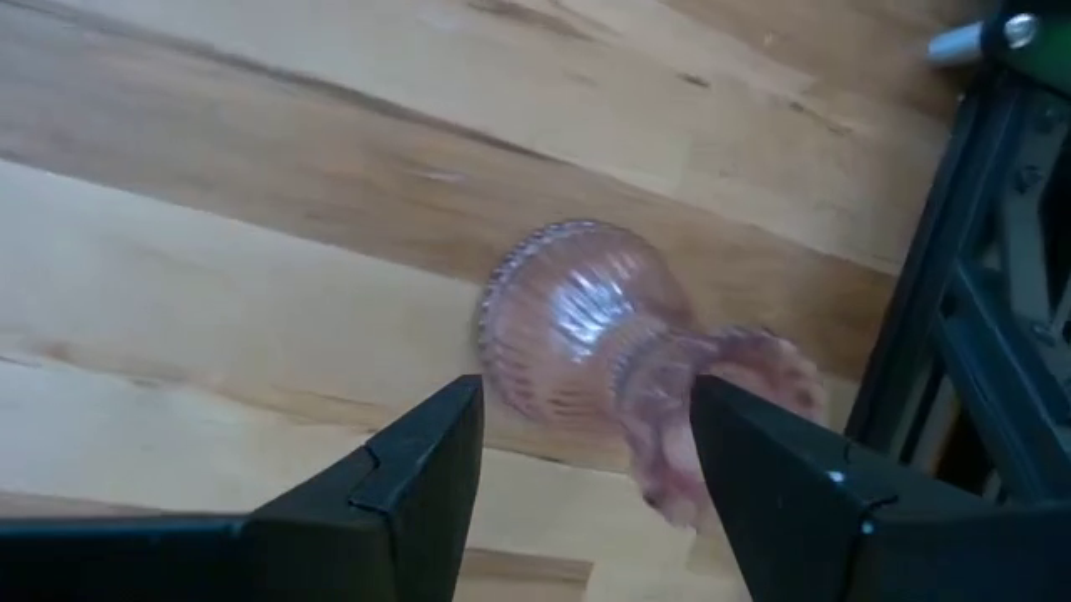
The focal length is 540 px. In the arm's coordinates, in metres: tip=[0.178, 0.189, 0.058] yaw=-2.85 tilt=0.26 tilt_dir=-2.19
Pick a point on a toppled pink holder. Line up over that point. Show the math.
Toppled pink holder: at (596, 350)
Spot straight below the gripper: (539, 322)
Gap right in the image ≈ 0.017 m
Gap up in the image ≈ -0.008 m
Image right, in the arm's axes = (cos(yaw), sin(yaw)) = (cos(-2.85), sin(-2.85)) = (-0.958, -0.287)
Image up, in the arm's axes = (-sin(yaw), cos(yaw)) = (0.287, -0.958)
Move = gap right × image right + gap up × image up = 0.017 × (-0.958, -0.287) + (-0.008) × (0.287, -0.958) = (-0.019, 0.003) m
Goal = tip + move = (0.178, 0.189) + (-0.019, 0.003) = (0.159, 0.192) m
Length of the move = √((-0.019)² + 0.003²) = 0.019 m
Lined up before the move (within 0.02 m)? 0.019 < 0.02, so yes
